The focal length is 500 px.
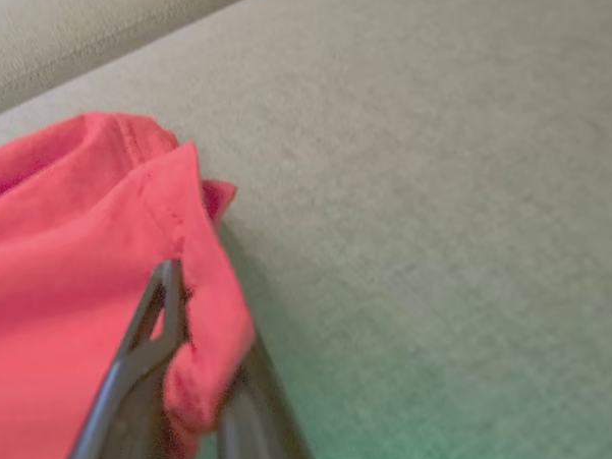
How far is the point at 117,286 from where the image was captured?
0.420 ft

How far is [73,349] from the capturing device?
0.394 feet

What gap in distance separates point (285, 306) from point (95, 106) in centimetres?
16.7

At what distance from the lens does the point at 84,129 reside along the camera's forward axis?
17.4 cm

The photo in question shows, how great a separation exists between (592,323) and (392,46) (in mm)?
144

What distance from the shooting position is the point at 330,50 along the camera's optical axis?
0.774ft

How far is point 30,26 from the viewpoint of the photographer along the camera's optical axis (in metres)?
0.41

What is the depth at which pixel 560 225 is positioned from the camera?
15.0 cm

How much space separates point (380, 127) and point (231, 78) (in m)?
0.08

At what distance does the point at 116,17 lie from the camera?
41.9 centimetres

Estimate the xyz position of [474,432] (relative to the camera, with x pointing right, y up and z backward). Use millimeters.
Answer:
(34, -42, -114)

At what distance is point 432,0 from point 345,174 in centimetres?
13.6

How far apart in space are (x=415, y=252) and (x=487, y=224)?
0.02 m

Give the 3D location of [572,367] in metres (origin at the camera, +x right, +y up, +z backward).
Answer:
(0.056, -0.030, -0.123)

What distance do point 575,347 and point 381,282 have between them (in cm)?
4.4

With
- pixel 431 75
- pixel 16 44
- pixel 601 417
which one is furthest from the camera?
pixel 16 44

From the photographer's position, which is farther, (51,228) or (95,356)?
(51,228)

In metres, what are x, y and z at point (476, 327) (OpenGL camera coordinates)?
(0.039, -0.023, -0.130)

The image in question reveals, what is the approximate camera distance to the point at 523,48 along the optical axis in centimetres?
21.4

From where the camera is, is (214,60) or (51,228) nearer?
(51,228)

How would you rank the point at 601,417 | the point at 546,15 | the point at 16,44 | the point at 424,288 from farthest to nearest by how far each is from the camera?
the point at 16,44
the point at 546,15
the point at 424,288
the point at 601,417

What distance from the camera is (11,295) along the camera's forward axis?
0.12 metres

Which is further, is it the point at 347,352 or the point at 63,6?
the point at 63,6
